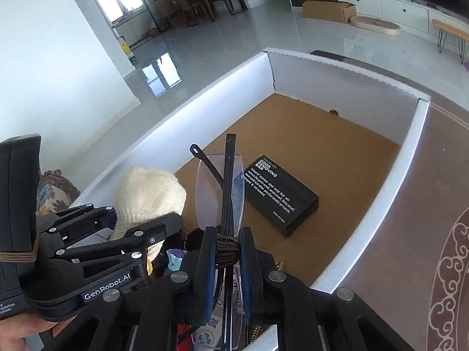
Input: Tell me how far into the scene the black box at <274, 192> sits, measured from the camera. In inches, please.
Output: I'd estimate 10 in.
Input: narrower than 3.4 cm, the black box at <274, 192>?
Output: no
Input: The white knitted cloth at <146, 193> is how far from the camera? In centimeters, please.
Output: Somewhere near 18 cm.
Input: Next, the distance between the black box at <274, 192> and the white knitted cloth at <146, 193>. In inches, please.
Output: Roughly 6 in in a straight line.
